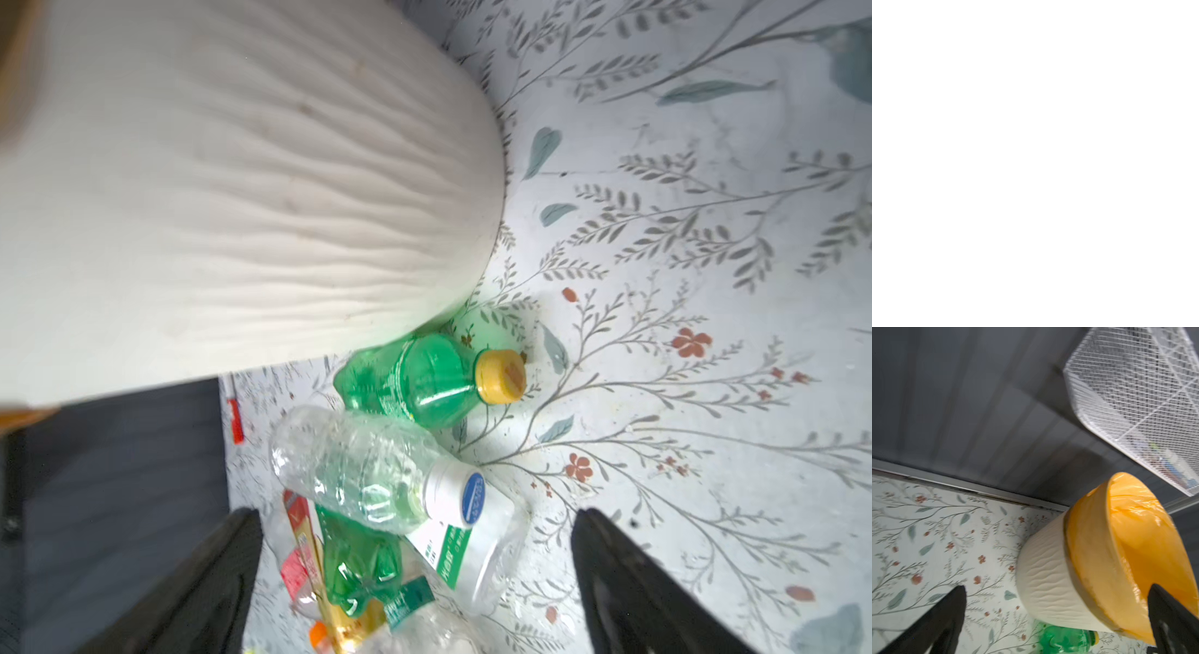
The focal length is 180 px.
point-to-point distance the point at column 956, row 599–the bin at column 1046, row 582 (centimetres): 28.2
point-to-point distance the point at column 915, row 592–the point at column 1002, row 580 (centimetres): 16.0
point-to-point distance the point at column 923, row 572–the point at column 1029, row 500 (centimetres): 31.7
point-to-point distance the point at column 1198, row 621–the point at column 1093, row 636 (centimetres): 48.6
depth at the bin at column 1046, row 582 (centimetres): 34.2
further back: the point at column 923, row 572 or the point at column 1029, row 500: point at column 1029, row 500
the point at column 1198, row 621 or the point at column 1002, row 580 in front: point at column 1198, row 621
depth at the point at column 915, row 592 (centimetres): 34.5
